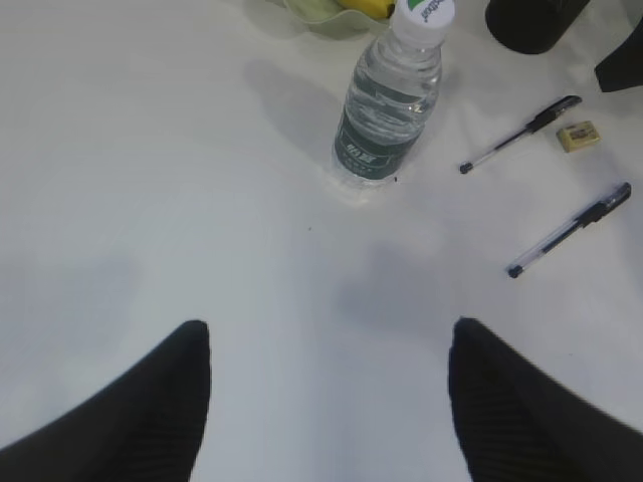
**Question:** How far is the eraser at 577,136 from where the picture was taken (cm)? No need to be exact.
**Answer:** Around 46 centimetres.

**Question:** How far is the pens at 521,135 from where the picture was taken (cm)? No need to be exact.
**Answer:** Around 46 centimetres.

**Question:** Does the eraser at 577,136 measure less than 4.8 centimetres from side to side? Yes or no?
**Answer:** Yes.

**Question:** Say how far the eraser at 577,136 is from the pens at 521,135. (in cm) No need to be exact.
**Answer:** They're about 5 centimetres apart.

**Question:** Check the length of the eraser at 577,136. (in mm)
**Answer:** It comes to about 34 millimetres.

